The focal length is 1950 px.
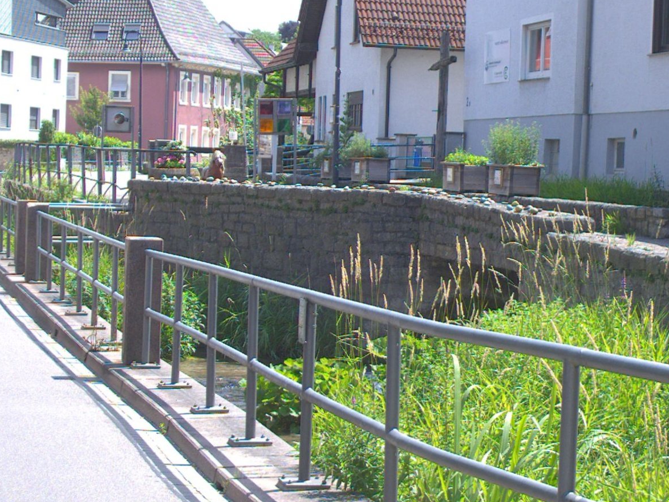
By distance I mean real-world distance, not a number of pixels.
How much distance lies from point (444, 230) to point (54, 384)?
8.00 metres

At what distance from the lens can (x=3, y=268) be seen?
32044 mm

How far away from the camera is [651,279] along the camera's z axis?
675 inches

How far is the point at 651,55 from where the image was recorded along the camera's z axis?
37.8m

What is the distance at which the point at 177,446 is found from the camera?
12.6m

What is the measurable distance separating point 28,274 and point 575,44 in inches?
639

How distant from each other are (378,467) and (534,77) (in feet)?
114

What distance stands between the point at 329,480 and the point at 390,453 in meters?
0.79

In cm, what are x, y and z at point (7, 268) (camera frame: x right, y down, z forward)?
(-540, 29, 3225)

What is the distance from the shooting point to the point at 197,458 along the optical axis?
39.4 ft

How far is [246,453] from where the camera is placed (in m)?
11.6

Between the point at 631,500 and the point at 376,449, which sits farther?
the point at 376,449

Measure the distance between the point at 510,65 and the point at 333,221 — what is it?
856 inches

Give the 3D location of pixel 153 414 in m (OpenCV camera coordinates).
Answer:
(-1.34, 1.20, 14.44)

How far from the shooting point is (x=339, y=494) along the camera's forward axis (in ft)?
32.5

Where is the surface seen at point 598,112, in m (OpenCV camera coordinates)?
(5.43, -2.82, 40.17)

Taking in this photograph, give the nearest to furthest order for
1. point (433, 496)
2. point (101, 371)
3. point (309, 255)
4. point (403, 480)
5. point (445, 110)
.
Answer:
1. point (433, 496)
2. point (403, 480)
3. point (101, 371)
4. point (309, 255)
5. point (445, 110)

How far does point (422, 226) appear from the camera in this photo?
23680 mm

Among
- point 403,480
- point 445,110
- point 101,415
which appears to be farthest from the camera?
point 445,110

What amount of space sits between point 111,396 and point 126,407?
3.06 feet

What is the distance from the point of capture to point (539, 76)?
43699 millimetres

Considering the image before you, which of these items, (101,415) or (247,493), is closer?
(247,493)
